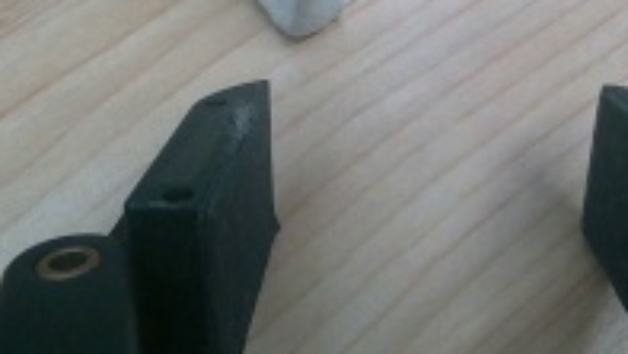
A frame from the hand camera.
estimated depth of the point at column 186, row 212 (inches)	2.7
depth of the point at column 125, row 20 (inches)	5.0
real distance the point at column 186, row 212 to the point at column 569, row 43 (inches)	3.2
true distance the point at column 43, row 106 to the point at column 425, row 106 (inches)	2.6
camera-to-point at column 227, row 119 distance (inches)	3.3
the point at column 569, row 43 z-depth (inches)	4.7
